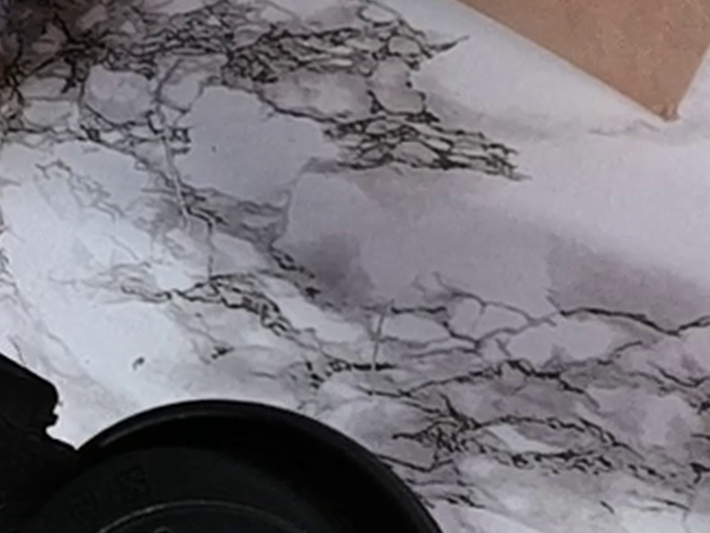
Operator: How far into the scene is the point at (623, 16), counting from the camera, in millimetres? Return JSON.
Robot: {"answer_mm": 204}
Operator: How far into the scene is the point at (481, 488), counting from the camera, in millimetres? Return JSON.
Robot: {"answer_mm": 214}
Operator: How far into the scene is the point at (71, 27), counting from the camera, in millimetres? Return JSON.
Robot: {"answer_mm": 316}
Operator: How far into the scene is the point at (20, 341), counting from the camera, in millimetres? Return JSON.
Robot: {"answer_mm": 271}
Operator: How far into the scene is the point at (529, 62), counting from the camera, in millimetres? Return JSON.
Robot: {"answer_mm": 253}
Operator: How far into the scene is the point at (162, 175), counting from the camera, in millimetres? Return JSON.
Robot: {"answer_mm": 276}
